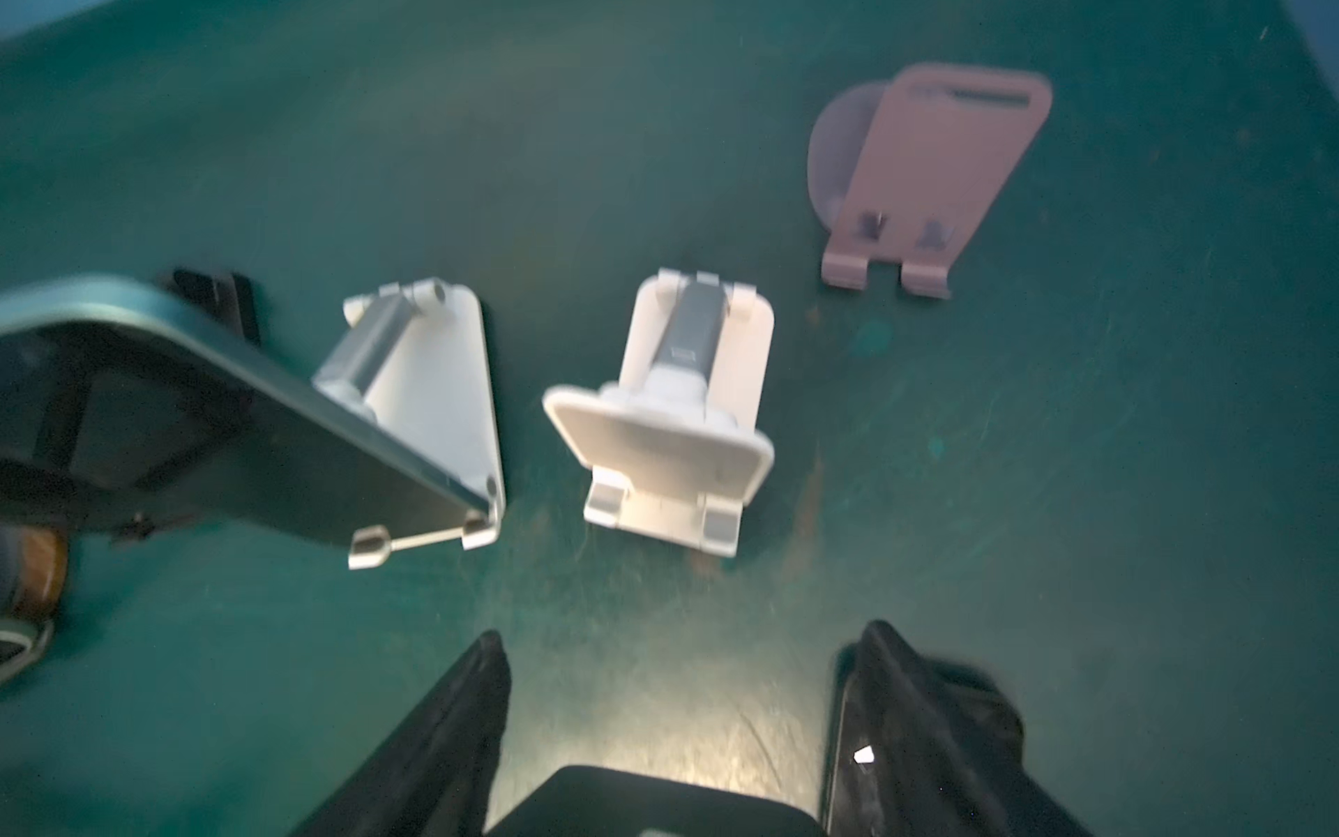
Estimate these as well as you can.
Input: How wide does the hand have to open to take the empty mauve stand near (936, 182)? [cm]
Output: 8.5 cm wide.
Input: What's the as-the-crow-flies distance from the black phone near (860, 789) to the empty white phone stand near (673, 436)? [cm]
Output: My estimate is 17.4 cm.
